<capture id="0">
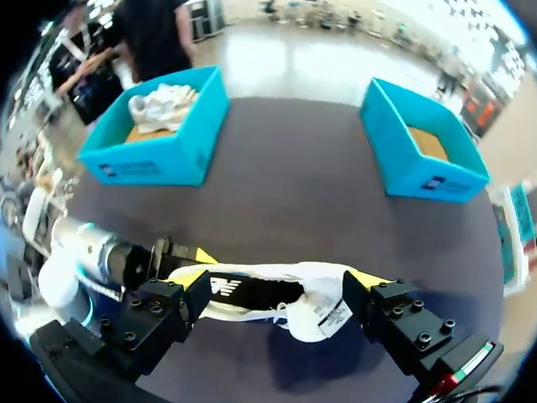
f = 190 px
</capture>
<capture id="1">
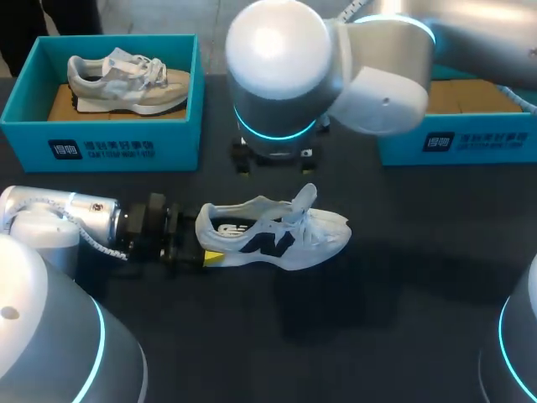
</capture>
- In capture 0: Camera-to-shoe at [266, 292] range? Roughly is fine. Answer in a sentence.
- It's 24 cm away.
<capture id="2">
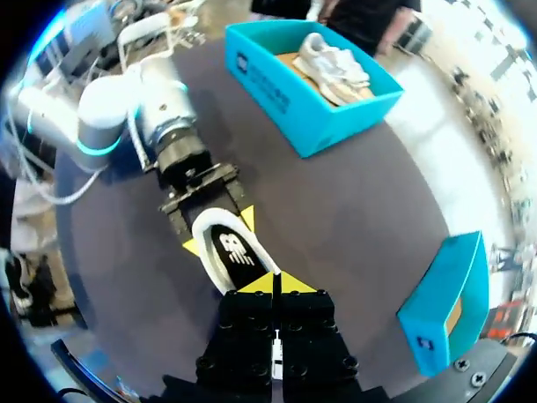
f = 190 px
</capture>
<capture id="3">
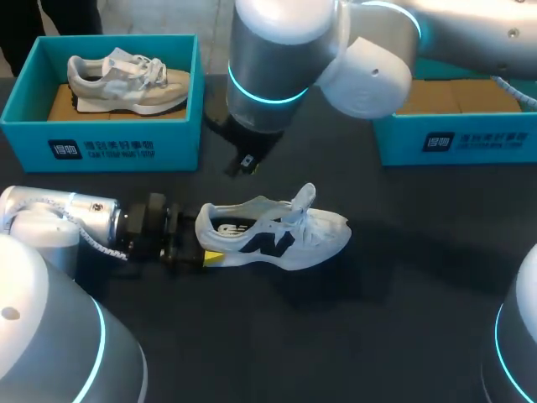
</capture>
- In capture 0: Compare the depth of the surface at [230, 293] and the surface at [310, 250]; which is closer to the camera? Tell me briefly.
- the surface at [230, 293]
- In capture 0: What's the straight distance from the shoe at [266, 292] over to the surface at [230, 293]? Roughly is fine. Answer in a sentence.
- My estimate is 6 cm.
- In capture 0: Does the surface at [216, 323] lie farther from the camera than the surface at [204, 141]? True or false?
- false
